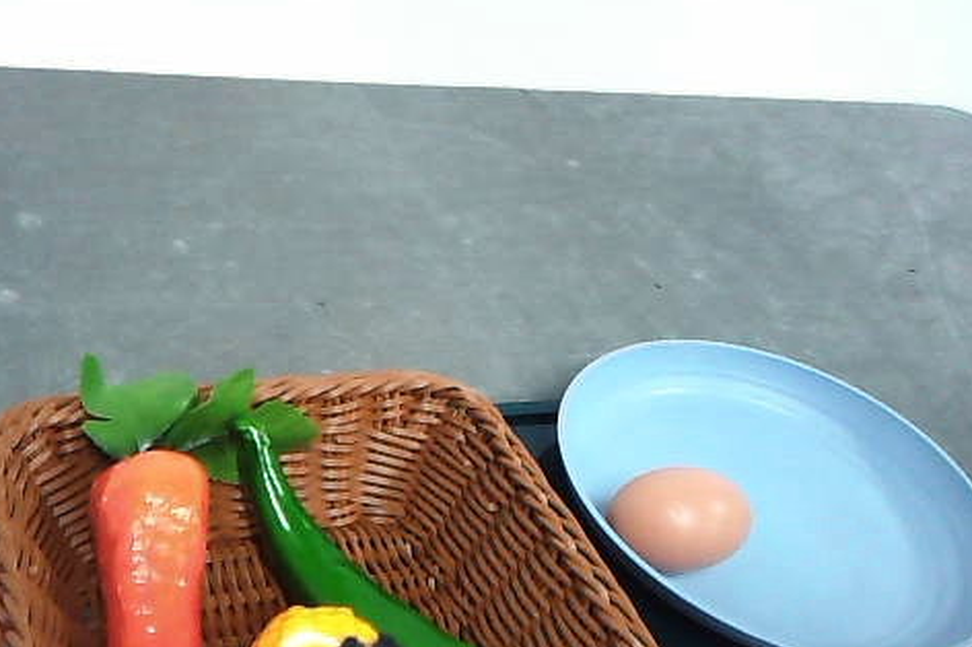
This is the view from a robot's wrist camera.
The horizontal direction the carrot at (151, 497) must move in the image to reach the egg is right.
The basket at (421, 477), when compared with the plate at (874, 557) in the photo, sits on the left.
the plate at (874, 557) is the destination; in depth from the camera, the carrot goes farther
